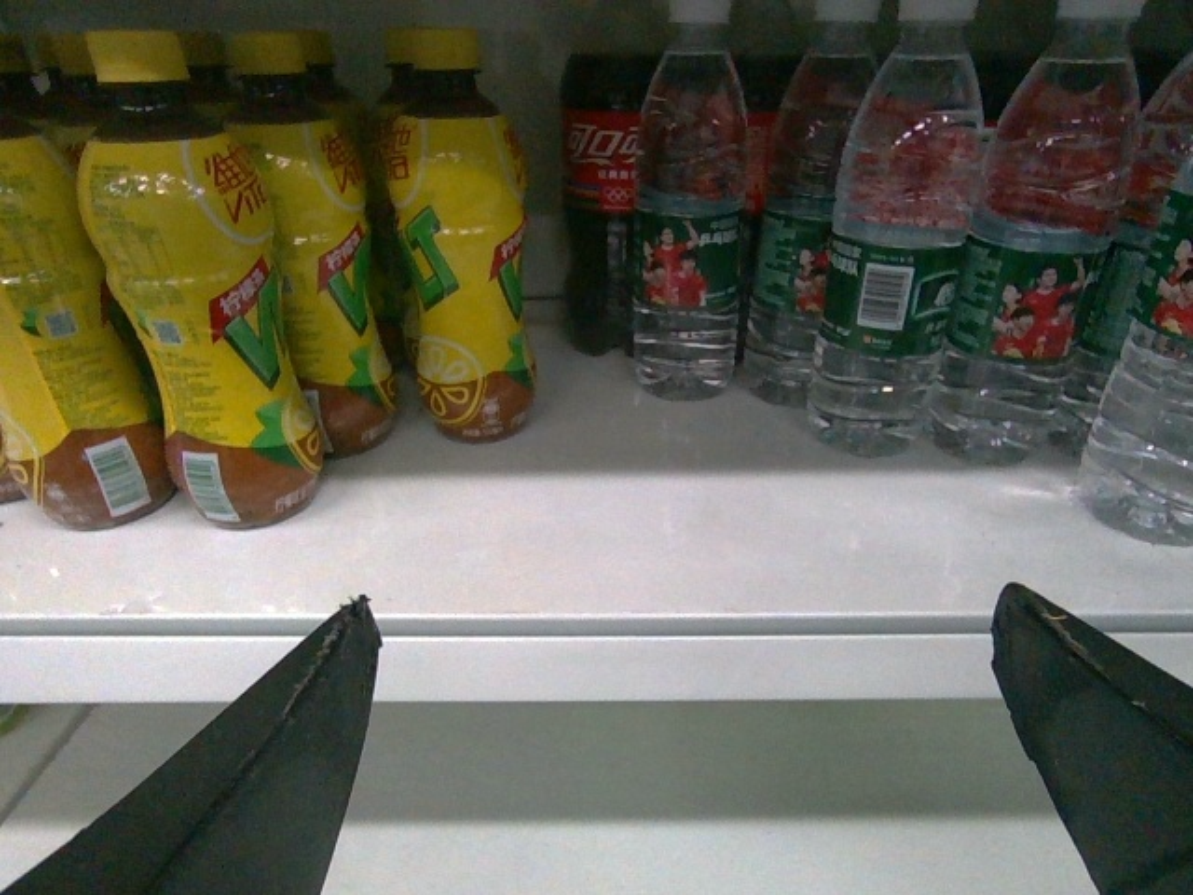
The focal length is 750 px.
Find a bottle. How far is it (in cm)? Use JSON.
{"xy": [914, 148], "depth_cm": 33.1}
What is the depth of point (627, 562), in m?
0.332
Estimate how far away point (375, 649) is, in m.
0.105
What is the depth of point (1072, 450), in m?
0.402
